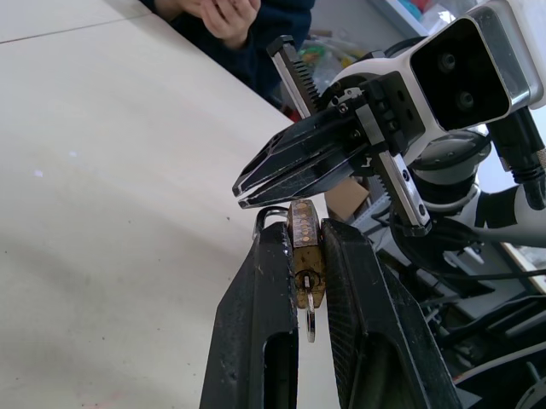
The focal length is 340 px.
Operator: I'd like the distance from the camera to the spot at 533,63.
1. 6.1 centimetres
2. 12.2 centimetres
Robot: 2. 12.2 centimetres
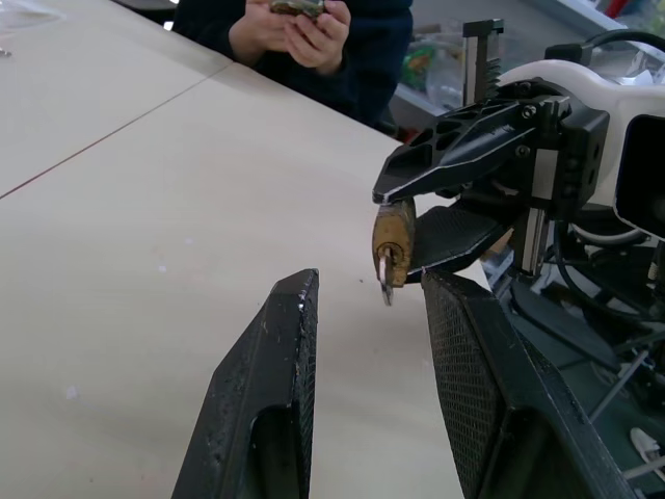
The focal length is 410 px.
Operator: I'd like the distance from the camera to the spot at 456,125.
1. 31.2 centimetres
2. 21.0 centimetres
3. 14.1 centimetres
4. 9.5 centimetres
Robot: 3. 14.1 centimetres
